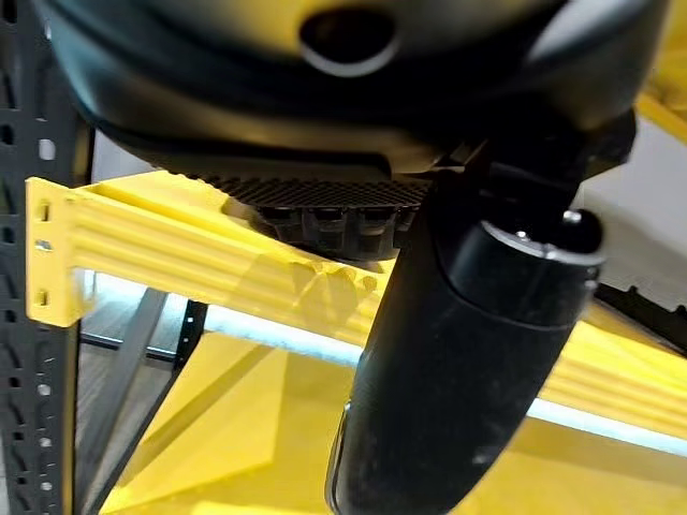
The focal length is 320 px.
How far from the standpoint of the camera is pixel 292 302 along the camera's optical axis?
0.218m

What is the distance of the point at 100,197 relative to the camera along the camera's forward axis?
0.190 metres

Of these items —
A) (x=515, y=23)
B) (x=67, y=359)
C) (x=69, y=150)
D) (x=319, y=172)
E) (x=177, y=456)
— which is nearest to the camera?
(x=515, y=23)

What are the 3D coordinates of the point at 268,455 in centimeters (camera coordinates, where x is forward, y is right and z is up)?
(45.5, -12.1, -25.3)

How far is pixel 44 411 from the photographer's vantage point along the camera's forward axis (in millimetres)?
253

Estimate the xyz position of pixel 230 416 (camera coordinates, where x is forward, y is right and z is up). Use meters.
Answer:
(0.501, -0.192, -0.219)

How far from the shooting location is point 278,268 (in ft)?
0.686

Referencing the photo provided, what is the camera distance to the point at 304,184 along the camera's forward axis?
7.4 cm

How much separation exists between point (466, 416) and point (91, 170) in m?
0.240

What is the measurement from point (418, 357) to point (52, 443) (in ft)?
1.147

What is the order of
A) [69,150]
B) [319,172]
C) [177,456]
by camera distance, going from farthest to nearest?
1. [177,456]
2. [69,150]
3. [319,172]

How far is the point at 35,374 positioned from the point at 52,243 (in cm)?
11.5

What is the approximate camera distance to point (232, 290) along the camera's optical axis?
0.214 meters

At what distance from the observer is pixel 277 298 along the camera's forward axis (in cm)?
21.7

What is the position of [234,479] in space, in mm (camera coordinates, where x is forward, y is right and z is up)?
(412, -152, -258)

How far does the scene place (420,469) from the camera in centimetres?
7.1

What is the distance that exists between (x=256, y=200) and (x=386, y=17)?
5.9 cm

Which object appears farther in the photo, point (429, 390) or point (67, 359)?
point (67, 359)

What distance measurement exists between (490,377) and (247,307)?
186mm

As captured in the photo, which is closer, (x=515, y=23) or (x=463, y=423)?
(x=515, y=23)

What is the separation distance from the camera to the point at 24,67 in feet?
0.539

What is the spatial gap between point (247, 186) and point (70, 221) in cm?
18.1
